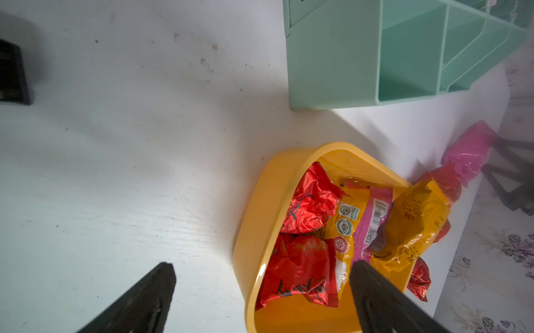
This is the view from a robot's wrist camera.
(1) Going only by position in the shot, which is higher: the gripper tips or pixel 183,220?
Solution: pixel 183,220
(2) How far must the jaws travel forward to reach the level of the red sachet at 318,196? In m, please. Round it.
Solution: about 0.07 m
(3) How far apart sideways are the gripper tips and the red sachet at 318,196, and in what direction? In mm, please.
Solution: right by 46 mm
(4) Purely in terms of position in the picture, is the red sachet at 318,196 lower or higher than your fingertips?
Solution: higher
